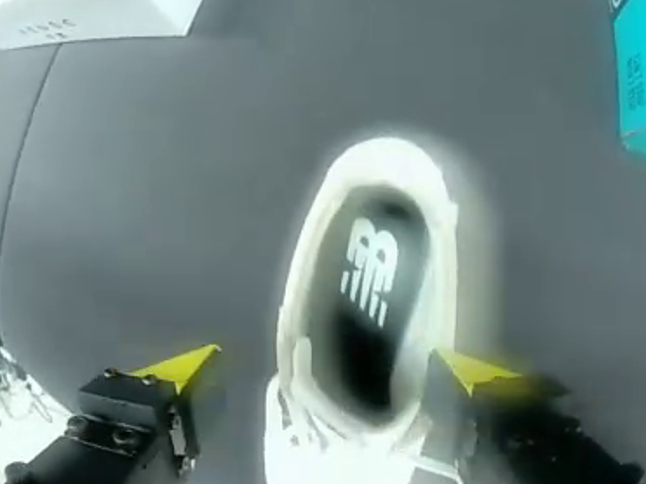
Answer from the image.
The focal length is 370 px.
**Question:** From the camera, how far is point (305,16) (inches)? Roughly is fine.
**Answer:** 10 in

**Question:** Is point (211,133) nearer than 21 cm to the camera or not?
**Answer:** no

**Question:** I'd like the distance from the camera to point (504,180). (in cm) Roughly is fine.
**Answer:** 23 cm

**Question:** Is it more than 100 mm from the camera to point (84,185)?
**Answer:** yes

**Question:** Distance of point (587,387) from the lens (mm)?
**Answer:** 217 mm

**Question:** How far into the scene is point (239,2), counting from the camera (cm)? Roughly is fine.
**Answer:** 26 cm

